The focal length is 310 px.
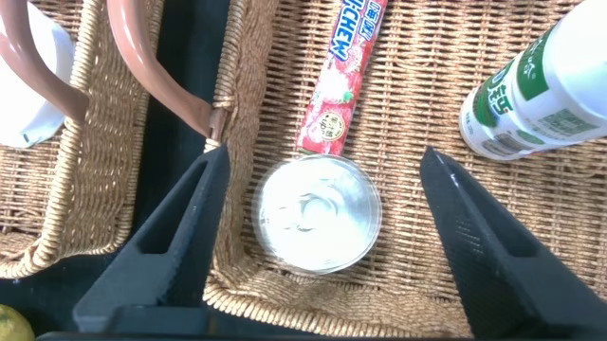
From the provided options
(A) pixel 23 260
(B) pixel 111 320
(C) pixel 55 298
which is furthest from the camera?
(C) pixel 55 298

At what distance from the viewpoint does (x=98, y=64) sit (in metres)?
0.18

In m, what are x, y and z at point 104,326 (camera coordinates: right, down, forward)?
(-0.043, 0.034, 0.067)

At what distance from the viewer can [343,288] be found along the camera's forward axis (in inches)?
7.84

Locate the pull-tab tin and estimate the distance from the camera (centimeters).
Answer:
(318, 213), 17.7 centimeters

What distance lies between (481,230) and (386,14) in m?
0.18

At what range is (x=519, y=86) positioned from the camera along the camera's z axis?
0.14 meters

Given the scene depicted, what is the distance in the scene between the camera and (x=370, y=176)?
212 millimetres

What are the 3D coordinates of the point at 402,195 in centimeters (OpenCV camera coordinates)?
(6.8, 1.5, 20.8)

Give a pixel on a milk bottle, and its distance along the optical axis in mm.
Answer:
[536, 95], 126 mm

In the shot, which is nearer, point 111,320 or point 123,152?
point 111,320

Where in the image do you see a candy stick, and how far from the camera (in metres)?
(343,76), 0.202 metres

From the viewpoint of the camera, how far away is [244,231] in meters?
0.22

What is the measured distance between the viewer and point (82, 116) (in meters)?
0.17

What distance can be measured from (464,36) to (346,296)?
192 mm

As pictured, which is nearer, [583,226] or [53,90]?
[53,90]

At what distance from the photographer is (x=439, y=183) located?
120 millimetres

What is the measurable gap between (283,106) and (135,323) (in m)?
0.18

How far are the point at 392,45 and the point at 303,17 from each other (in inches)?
2.64

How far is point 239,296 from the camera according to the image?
15.5 cm
